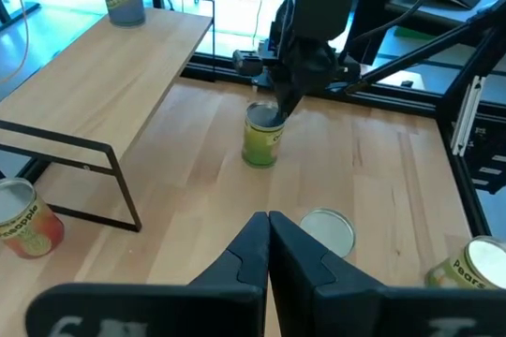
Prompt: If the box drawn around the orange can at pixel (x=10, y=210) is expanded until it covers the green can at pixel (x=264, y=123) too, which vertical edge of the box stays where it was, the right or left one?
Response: left

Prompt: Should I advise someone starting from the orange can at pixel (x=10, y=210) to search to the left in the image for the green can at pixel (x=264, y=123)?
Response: no

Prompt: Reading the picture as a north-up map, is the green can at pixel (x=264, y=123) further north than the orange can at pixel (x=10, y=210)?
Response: yes

